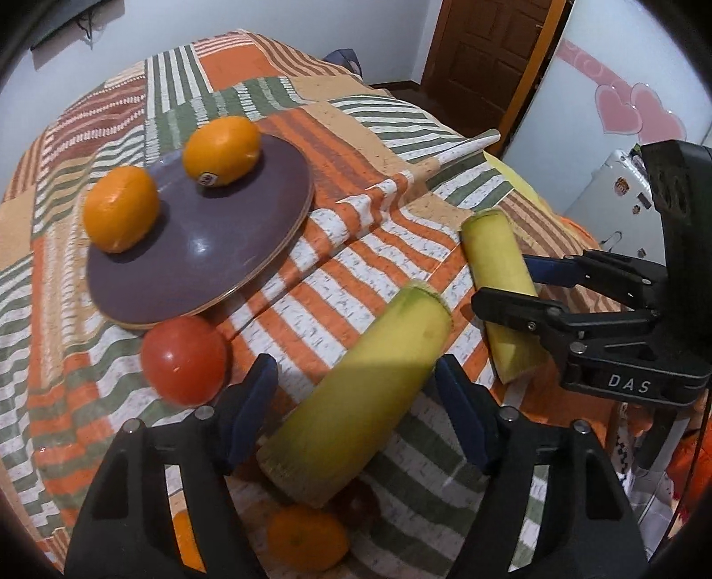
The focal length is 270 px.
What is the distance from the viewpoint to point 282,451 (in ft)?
0.285

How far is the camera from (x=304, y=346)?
13.4cm

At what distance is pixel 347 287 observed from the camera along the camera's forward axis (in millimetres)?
154

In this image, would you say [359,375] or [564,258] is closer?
[359,375]

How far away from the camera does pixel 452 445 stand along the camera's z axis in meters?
0.111

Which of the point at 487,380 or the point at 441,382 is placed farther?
the point at 487,380

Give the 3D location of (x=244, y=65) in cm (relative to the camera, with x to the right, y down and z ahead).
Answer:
(-18.4, -36.4, 30.9)

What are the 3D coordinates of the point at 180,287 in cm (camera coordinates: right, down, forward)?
(-10.7, 0.0, 14.2)

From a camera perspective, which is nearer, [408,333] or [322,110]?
[408,333]

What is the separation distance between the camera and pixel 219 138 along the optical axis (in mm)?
157

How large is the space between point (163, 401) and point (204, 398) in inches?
1.28

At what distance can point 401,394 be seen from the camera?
0.104m

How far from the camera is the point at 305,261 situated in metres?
0.151

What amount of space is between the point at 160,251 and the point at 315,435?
16.3 cm

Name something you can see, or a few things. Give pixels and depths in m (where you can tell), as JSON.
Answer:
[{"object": "red tomato", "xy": [184, 358], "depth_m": 0.100}, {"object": "white fridge", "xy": [610, 196]}, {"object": "wooden door", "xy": [481, 53]}, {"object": "purple plate", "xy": [200, 249], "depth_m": 0.160}, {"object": "dark red fruit", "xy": [356, 508], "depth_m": 0.095}]

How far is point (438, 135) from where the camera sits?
27.3 centimetres

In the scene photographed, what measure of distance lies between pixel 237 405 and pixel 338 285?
0.093 m

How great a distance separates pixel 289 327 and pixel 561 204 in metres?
1.189
